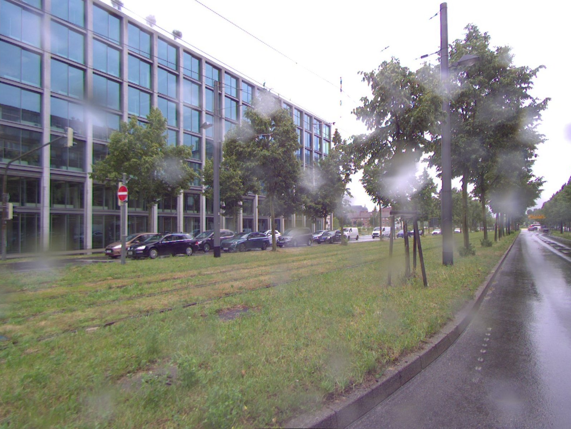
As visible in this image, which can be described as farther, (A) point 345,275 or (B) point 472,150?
(B) point 472,150

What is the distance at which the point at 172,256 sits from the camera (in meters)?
16.5

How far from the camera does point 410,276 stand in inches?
308

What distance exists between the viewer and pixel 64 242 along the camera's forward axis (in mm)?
35958

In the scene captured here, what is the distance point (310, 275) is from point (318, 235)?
29.9 m

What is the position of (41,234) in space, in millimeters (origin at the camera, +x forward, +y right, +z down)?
(32591, -21903, 1745)

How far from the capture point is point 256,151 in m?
20.1

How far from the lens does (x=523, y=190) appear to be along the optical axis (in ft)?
134

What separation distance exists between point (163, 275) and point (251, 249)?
11.2m

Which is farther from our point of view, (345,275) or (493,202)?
(493,202)

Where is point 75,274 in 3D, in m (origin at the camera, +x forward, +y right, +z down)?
(10.29, -6.00, 1.64)

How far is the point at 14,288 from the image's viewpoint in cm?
864

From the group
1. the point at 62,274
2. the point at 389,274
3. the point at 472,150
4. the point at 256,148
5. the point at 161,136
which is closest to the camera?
the point at 389,274

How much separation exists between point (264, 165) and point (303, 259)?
802cm

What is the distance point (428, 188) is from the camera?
53.8 metres

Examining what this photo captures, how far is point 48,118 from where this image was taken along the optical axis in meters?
33.2

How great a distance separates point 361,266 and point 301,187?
33507 millimetres

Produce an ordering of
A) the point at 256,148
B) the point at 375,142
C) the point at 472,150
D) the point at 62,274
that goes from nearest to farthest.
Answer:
1. the point at 375,142
2. the point at 62,274
3. the point at 472,150
4. the point at 256,148

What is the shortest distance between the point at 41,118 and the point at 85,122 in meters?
3.87

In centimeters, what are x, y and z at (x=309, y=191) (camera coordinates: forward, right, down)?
(4480, 310, -277)

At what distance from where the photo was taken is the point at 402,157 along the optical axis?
29.1 ft

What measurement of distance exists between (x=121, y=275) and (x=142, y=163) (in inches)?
693

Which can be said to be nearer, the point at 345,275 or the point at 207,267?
the point at 345,275
